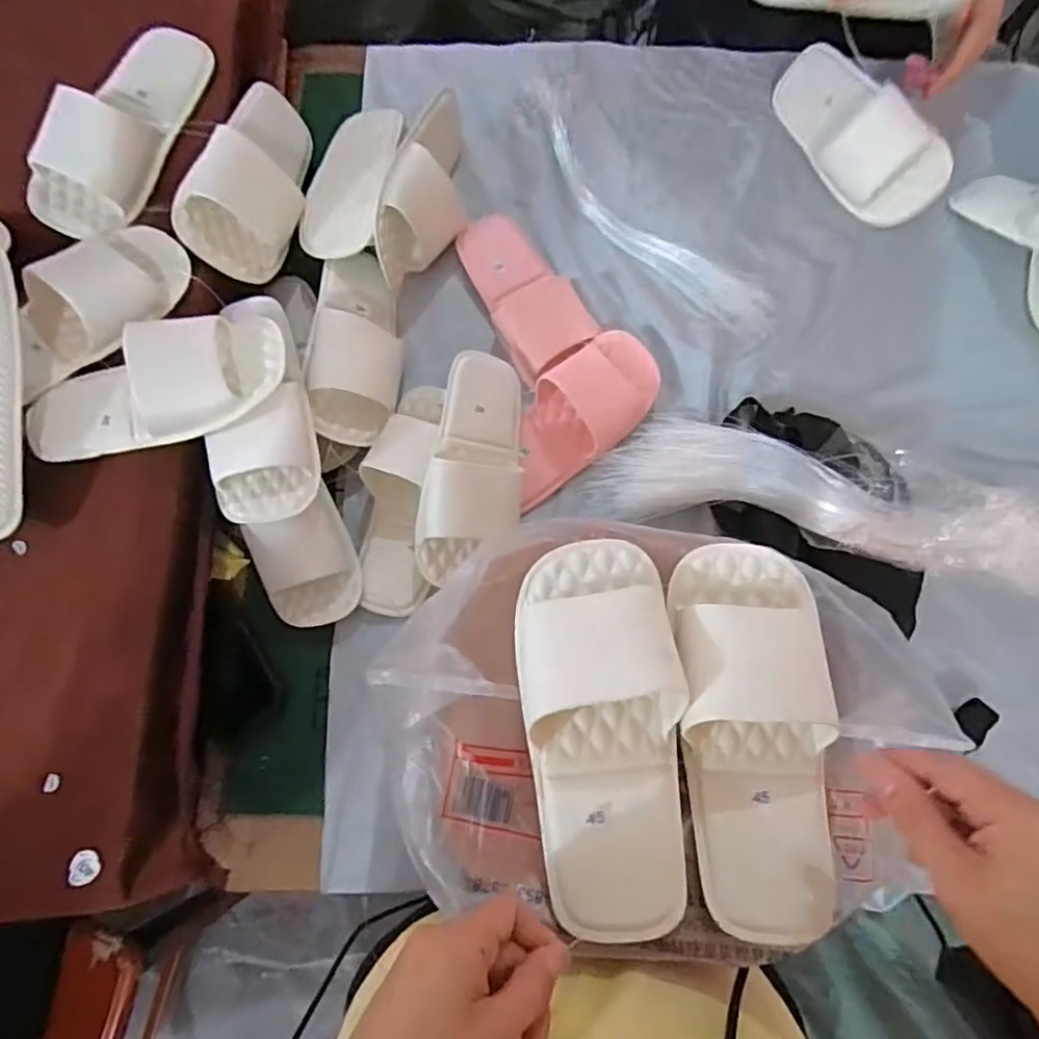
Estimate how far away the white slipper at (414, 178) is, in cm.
68.2
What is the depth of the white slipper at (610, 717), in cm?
37.0
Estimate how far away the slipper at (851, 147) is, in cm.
71.4
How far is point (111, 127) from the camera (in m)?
0.560
